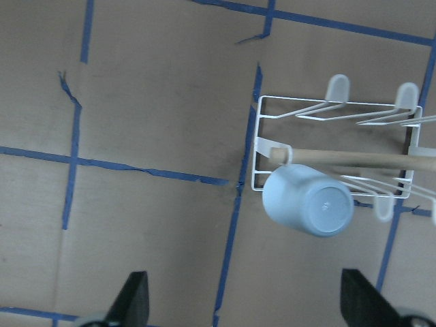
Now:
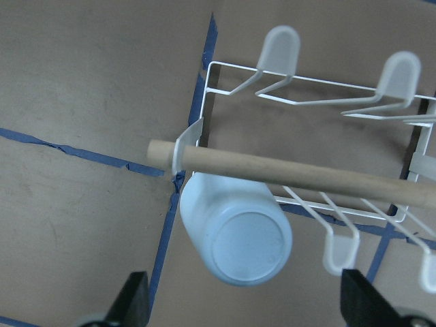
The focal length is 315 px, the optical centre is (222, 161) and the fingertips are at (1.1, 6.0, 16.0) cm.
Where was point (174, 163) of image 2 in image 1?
[289, 159]
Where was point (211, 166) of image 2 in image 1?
[310, 159]
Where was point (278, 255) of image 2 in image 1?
[346, 214]
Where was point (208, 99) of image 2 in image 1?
[260, 123]
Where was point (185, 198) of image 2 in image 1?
[269, 190]
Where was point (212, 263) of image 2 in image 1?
[308, 223]
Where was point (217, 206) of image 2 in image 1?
[306, 186]
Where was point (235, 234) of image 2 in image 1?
[320, 202]
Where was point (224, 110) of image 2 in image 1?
[271, 129]
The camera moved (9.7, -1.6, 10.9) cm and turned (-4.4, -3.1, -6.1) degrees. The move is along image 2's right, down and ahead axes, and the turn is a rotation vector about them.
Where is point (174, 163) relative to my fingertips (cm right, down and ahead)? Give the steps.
In image 1: (289, 159)
Lens distortion: small
Without the rotation = (289, 159) rotated by (4.4, 3.1, 6.1) degrees = (308, 143)
Shift in x = 308 - 174 = 134 px
Pixels from centre = 308 - 222 = 86 px
Depth = (focal length * move right - pixels from centre * move ahead) / shift = (315 * 9.7 - 86 * 10.9) / 134 = (3055.5 - 937.4) / 134 = 2118.1 / 134 = 15.8 cm
Right of the camera = (x - centre x) * depth / focal length = (174 - 222) * 15.8 / 315 = -2.4 cm
Down from the camera = (y - centre y) * depth / focal length = (163 - 161) * 15.8 / 315 = 0.1 cm
Offset = (right, down, depth) - fingertips = (-2.4, 0.1, 15.8) - (1.1, 6.0, 16.0) = (-3.5, -5.9, -0.2) cm
Would closing now pinch that exact spot? no
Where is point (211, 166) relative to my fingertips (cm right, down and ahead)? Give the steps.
In image 1: (310, 159)
Lens distortion: small
Without the rotation = (310, 159) rotated by (4.4, 3.1, 6.1) degrees = (330, 145)
Shift in x = 330 - 211 = 119 px
Pixels from centre = 330 - 222 = 108 px
Depth = (focal length * move right - pixels from centre * move ahead) / shift = (315 * 9.7 - 108 * 10.9) / 119 = (3055.5 - 1177.2) / 119 = 1878.3 / 119 = 15.8 cm
Right of the camera = (x - centre x) * depth / focal length = (211 - 222) * 15.8 / 315 = -0.6 cm
Down from the camera = (y - centre y) * depth / focal length = (166 - 161) * 15.8 / 315 = 0.3 cm
Offset = (right, down, depth) - fingertips = (-0.6, 0.3, 15.8) - (1.1, 6.0, 16.0) = (-1.7, -5.7, -0.2) cm
Would closing now pinch that exact spot? no
